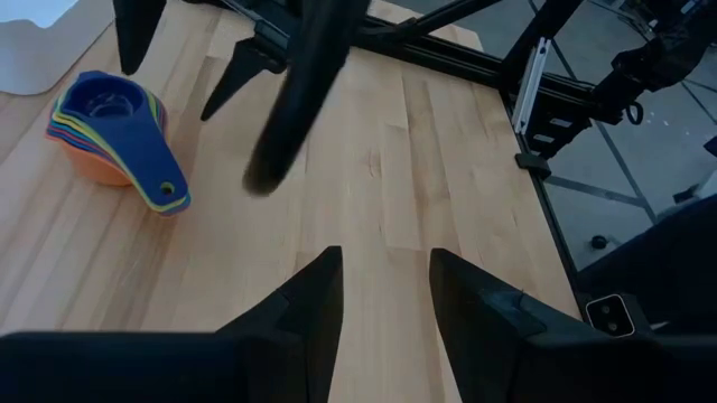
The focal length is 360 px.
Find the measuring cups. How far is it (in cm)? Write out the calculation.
Pixel: (110, 133)
Endpoints: (55, 102), (177, 162)
Span in the image = √((177 - 55)² + (162 - 102)²) = 136 px
Real span ≈ 10.2 cm
Depth = focal length × real span / span in the image = 360 × 10.2 / 136 = 27.0 cm
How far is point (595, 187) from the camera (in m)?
2.180
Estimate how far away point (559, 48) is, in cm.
321.4
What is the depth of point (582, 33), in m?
3.643
